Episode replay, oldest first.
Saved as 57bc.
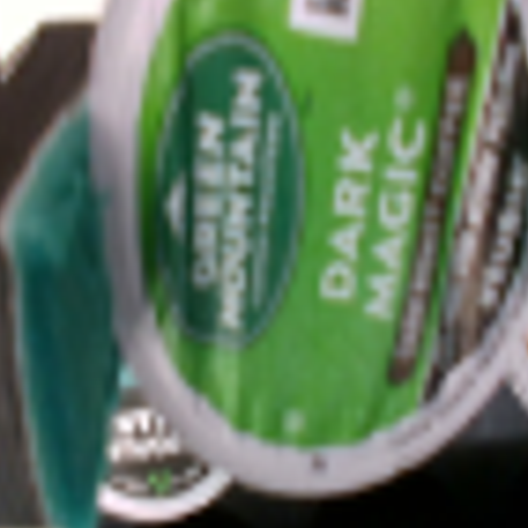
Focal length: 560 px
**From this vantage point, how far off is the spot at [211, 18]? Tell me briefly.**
It's 75 mm away.

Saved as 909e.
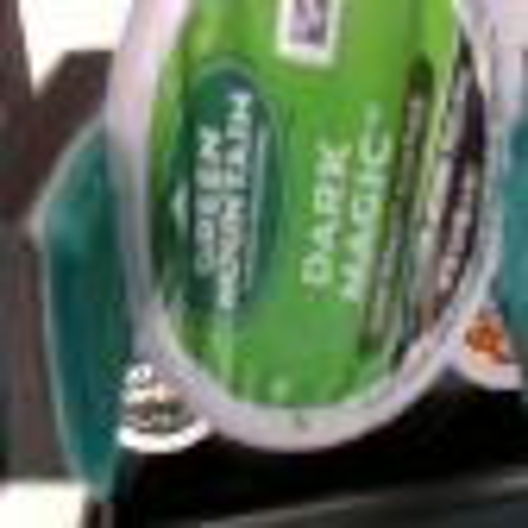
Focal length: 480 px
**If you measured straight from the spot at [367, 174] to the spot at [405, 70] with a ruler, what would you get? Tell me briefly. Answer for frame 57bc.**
About 17 mm apart.

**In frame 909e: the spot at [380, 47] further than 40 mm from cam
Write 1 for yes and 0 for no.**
1

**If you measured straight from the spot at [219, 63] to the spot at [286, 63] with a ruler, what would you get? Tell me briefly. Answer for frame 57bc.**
Roughly 10 mm.

